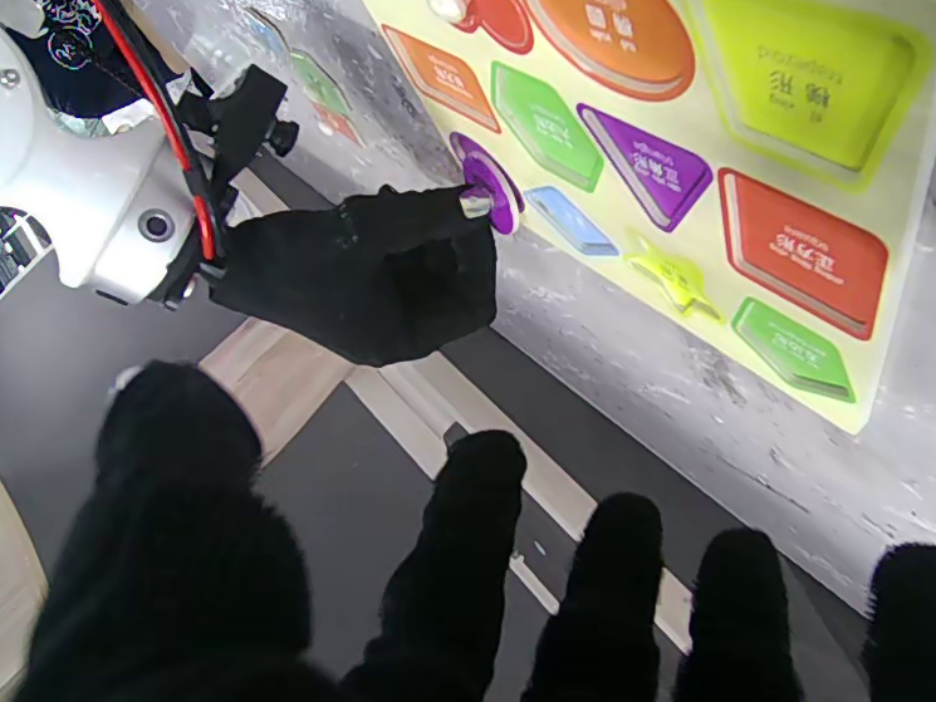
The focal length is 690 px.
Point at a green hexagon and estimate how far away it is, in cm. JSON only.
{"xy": [542, 121], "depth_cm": 23.0}
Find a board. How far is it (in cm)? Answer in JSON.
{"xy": [704, 108], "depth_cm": 16.7}
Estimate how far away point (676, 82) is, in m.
0.17
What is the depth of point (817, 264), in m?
0.18
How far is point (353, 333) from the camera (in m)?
0.32
